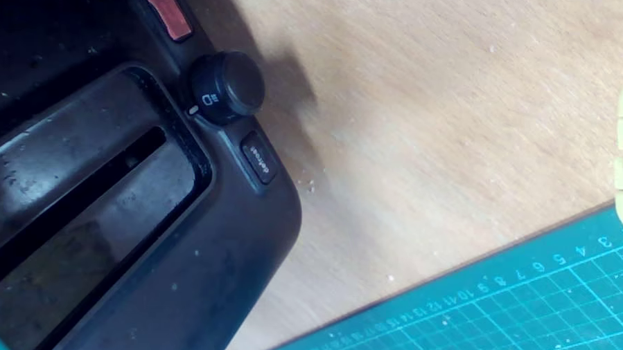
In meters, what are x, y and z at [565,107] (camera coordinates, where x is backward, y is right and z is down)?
(-0.255, 0.128, -0.034)

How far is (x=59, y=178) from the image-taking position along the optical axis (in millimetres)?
201

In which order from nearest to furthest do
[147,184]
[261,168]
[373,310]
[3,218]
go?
[3,218] < [147,184] < [261,168] < [373,310]

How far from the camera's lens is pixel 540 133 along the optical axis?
269 mm

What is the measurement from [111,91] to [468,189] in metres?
0.21

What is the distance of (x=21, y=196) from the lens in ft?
0.62

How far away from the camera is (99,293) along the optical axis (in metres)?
0.20

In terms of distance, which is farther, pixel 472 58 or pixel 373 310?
pixel 373 310

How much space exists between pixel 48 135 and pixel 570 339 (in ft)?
1.08

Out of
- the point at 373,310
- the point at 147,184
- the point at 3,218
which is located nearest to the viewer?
the point at 3,218

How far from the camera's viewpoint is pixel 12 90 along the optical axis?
0.626 ft

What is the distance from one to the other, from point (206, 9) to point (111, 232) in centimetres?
16.3

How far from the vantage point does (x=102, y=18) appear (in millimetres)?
228

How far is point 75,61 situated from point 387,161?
0.608 feet

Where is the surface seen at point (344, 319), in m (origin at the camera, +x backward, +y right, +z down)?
(-0.440, 0.028, 0.124)

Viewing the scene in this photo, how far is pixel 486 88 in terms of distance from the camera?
0.27 metres

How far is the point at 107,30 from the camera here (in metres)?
0.23

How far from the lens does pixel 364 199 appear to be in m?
0.35

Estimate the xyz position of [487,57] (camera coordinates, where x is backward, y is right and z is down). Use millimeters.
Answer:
(-257, 89, -60)

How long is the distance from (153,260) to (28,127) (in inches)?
2.85

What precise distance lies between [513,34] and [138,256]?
0.659ft

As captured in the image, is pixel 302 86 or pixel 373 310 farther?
pixel 373 310
